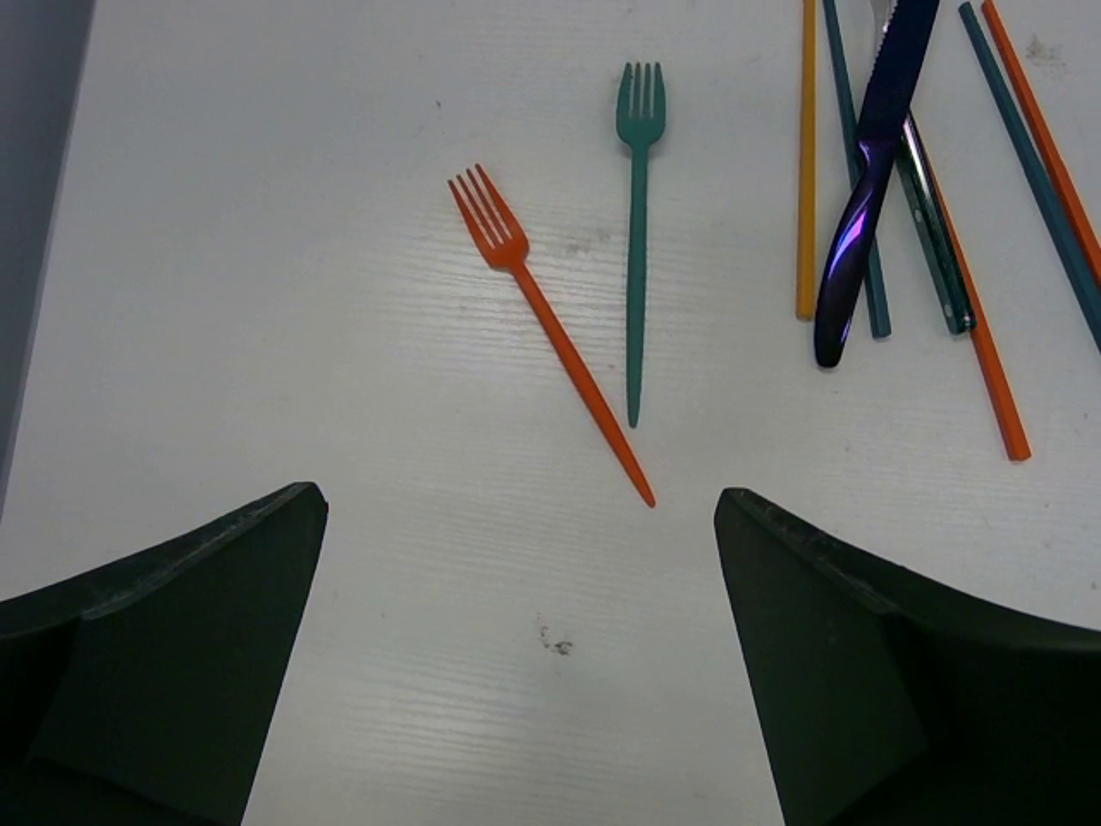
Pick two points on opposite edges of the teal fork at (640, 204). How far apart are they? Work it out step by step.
Physical size ≈ 16.3 cm
Edge pixels: (640, 64), (640, 401)
Apparent size = 401 − 64 = 337 px
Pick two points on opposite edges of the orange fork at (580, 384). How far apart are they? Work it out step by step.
Physical size ≈ 18.1 cm
Edge pixels: (464, 175), (649, 507)
Apparent size = √((649 − 464)² + (507 − 175)²) = 380 px
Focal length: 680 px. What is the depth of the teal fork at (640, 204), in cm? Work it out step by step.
Depth = focal length × physical size ÷ apparent size = 680 × 16.3 ÷ 337 = 32.9 cm
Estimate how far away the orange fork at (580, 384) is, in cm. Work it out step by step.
Depth = focal length × physical size ÷ apparent size = 680 × 18.1 ÷ 380 = 32.4 cm
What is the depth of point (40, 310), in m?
0.337
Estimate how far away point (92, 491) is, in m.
0.326
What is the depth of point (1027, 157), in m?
0.304
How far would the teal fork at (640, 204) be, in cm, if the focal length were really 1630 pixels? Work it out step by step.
Depth = focal length × physical size ÷ apparent size = 1630 × 16.3 ÷ 337 = 78.8 cm
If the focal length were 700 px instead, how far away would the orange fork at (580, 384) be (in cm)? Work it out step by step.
Depth = focal length × physical size ÷ apparent size = 700 × 18.1 ÷ 380 = 33.3 cm
